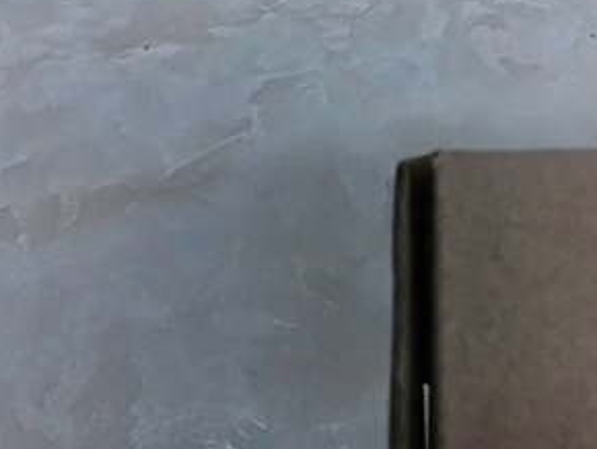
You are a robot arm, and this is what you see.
Input: Estimate how far the spot at (381, 7) lies from the spot at (99, 23) in the physical scene. (Unit: centimeters) Format: JSON
Output: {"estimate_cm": 8.2}
Input: Estimate how far the spot at (213, 421) lies from the spot at (190, 408) in the physical scene. (Unit: centimeters) Format: JSON
Output: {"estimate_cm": 0.5}
Input: Estimate how far the spot at (363, 134) lies from the spot at (365, 7) in the physical scene. (Unit: centimeters) Format: JSON
Output: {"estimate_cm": 4.5}
Input: What's the z-distance of the spot at (381, 7) from the camera? (Unit: centimeters) Format: JSON
Output: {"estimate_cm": 20.1}
Input: What's the depth to the spot at (338, 211)? (Unit: centimeters) Format: JSON
Output: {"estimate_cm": 16.9}
